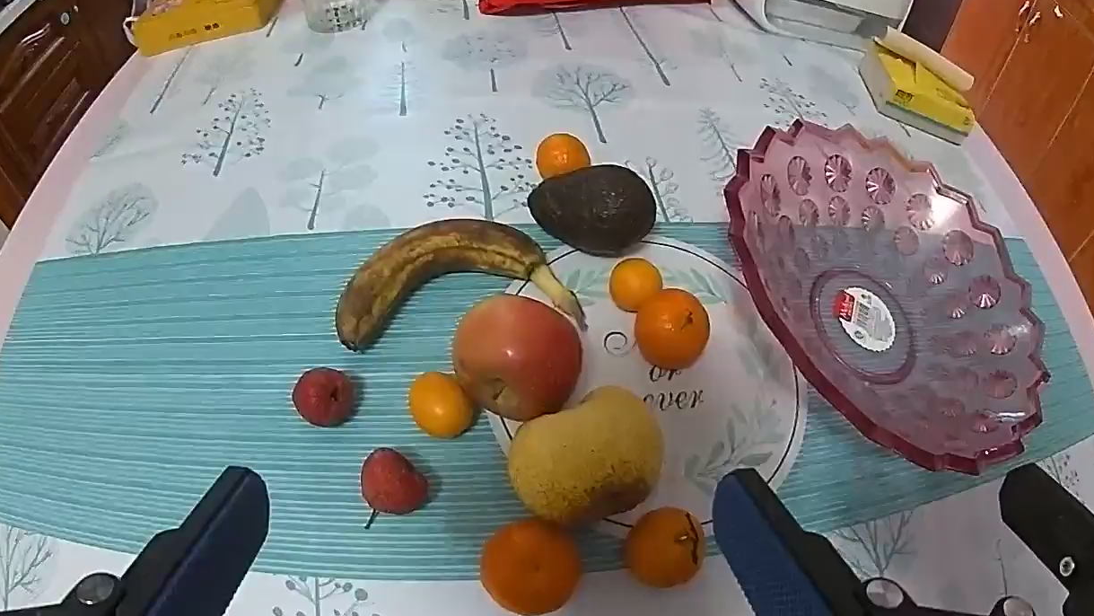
Vertically in the frame, which direction is the red apple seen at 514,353 from the yellow pear: down or up? Format: JSON
Answer: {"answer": "up"}
On the screen, which way vertically is the dark avocado from the yellow box seen at 235,4? Up or down? Format: JSON
Answer: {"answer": "down"}
Where the yellow box seen at 235,4 is the reference, is the dark avocado right or left of it in the photo? Format: JSON
Answer: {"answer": "right"}
The dark avocado narrower than 130 millimetres? Format: JSON
Answer: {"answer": true}
